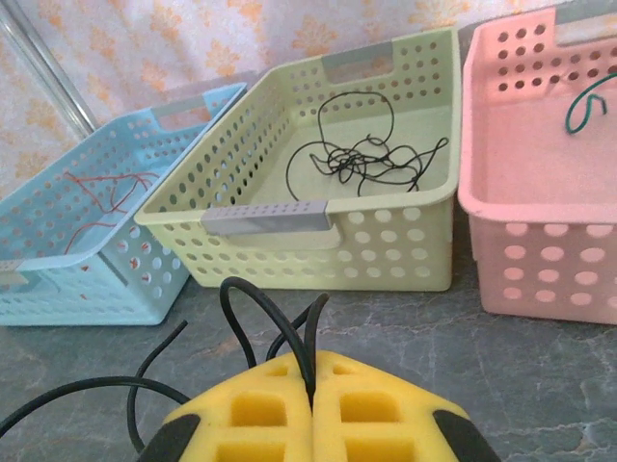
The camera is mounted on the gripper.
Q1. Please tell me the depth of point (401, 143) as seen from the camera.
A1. 0.381 m

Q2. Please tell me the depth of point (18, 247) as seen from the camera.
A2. 0.369 m

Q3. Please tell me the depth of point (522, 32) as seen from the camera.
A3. 0.345 m

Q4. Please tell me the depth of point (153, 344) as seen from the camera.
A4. 0.272 m

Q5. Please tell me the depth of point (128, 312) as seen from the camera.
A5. 0.274 m

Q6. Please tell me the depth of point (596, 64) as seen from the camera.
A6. 0.337 m

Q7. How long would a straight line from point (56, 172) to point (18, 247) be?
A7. 0.093 m

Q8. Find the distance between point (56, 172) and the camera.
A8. 0.414 m

